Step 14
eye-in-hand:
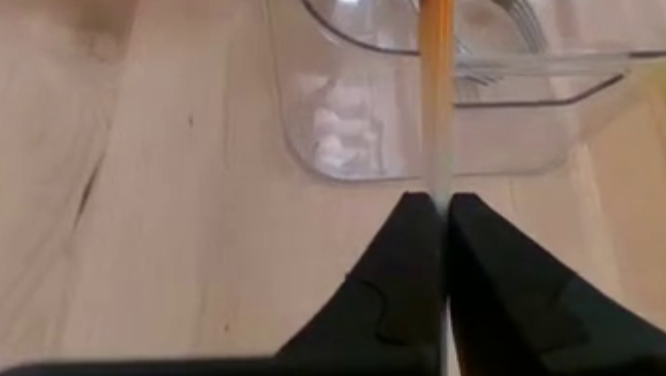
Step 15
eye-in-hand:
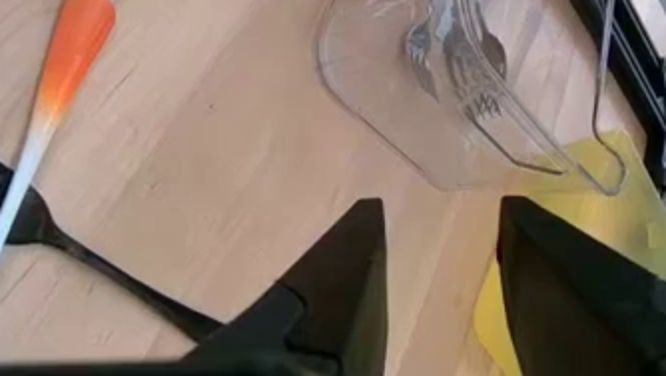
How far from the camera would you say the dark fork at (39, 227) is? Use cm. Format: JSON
{"answer_cm": 24.2}

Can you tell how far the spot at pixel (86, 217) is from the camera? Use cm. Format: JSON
{"answer_cm": 25.6}

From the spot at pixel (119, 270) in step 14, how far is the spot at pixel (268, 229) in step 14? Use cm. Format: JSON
{"answer_cm": 6.1}

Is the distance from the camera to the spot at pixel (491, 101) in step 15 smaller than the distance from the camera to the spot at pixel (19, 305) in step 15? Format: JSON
{"answer": false}

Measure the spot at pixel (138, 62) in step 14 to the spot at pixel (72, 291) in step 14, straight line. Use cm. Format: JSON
{"answer_cm": 11.1}

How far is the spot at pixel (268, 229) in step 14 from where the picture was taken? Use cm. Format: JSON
{"answer_cm": 28.0}

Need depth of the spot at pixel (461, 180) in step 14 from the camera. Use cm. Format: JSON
{"answer_cm": 30.9}

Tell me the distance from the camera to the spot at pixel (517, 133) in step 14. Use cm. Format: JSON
{"answer_cm": 32.6}

